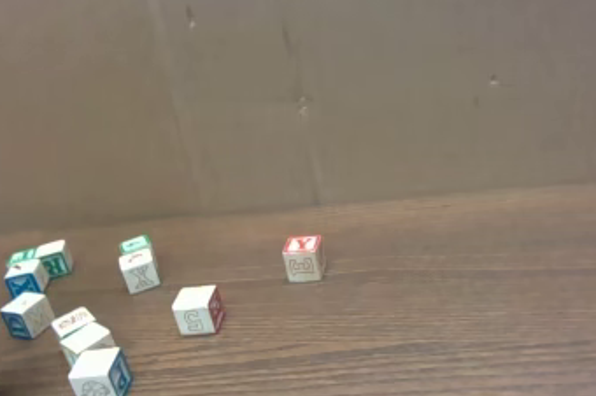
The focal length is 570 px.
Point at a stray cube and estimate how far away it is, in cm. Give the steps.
Pixel: (198, 305)
Endpoints: (174, 313), (223, 308)
Apparent size = √((223 - 174)² + (313 - 308)²) = 49 px
Physical size ≈ 4.0 cm
Depth = focal length × physical size / apparent size = 570 × 4.0 / 49 = 46.5 cm
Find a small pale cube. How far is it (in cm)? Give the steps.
Pixel: (27, 312)
Endpoints: (19, 297), (38, 335)
Apparent size = √((38 - 19)² + (335 - 297)²) = 42 px
Physical size ≈ 3.9 cm
Depth = focal length × physical size / apparent size = 570 × 3.9 / 42 = 52.9 cm
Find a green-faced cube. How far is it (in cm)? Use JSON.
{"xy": [135, 244], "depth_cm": 58.0}
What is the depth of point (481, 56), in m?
0.538
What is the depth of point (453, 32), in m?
0.535
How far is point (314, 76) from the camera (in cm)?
58.9
